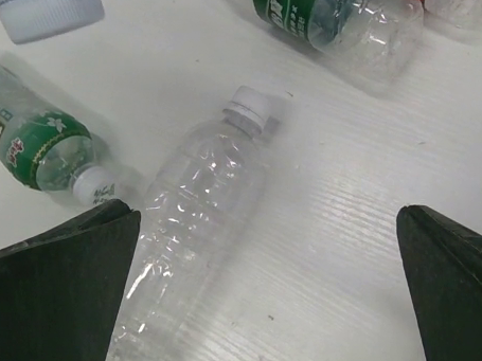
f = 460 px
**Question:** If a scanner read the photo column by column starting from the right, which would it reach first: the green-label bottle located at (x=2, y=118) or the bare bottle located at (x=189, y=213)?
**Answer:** The bare bottle

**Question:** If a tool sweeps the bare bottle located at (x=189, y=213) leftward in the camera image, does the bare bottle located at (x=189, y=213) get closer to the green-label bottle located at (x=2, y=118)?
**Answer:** Yes

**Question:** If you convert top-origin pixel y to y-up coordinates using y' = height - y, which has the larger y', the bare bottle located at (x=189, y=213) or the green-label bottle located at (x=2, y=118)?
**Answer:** The green-label bottle

